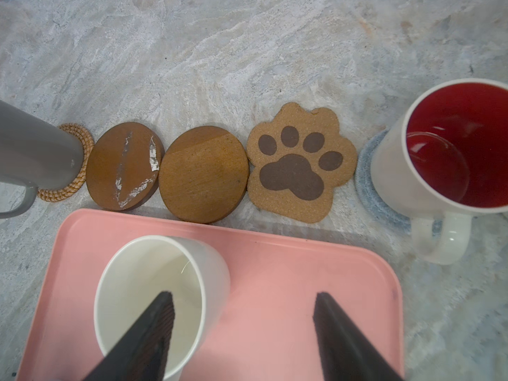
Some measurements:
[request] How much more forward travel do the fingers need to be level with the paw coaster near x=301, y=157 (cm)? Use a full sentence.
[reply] Measured along the approach axis, the fingertips are short of the paw coaster near x=301, y=157 by 17.1 cm.
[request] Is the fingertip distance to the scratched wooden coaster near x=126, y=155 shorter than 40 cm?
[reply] yes
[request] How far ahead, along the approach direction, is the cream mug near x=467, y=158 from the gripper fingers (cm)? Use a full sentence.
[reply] Looking down the gripper's axis, the fingertips are behind the cream mug near x=467, y=158 by 12.7 cm.
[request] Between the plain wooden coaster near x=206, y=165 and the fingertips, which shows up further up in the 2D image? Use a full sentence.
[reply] The plain wooden coaster near x=206, y=165 is further up in the 2D image.
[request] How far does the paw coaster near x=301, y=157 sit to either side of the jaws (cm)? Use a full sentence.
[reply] With respect to the gripper tips, the lateral displacement of the paw coaster near x=301, y=157 is 6.6 cm right.
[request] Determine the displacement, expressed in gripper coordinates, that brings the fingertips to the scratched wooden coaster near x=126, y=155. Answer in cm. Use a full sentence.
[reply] The gripper should go 14.4 cm left, 3.2 cm down and 21.6 cm forward.
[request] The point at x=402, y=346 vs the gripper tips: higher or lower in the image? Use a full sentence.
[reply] The point at x=402, y=346 is lower in the image.
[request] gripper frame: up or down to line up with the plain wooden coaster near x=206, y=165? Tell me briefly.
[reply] Move down.
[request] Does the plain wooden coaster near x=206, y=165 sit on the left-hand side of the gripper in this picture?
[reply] yes
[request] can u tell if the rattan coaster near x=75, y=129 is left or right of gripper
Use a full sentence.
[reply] Horizontally, the rattan coaster near x=75, y=129 is offset from the gripper to the left.
